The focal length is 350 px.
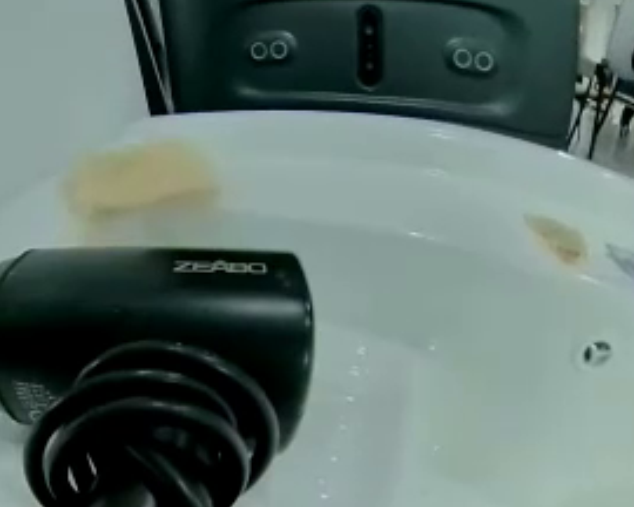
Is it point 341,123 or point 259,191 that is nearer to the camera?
point 259,191

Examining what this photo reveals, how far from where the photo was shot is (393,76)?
1.489 feet

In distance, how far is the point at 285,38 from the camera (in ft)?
1.44

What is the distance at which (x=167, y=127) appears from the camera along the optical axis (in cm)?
27.9

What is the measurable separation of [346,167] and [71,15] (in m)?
0.24

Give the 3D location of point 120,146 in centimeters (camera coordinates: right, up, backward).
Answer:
(-13.8, 8.8, -24.3)

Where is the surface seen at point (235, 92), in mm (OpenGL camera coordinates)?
(-94, 220, -480)

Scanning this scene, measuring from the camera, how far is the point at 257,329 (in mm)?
106

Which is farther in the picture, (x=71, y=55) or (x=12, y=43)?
(x=71, y=55)

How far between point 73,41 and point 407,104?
0.37m

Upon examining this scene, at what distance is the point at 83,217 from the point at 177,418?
16.5cm

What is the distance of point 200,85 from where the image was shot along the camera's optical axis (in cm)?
48.0

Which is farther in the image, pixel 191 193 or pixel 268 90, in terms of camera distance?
pixel 268 90

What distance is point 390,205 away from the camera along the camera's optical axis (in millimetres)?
222

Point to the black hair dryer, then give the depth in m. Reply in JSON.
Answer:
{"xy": [146, 327], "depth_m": 0.094}

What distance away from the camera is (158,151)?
23.9 centimetres

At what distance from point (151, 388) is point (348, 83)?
45.9 cm

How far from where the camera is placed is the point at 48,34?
20.6 centimetres
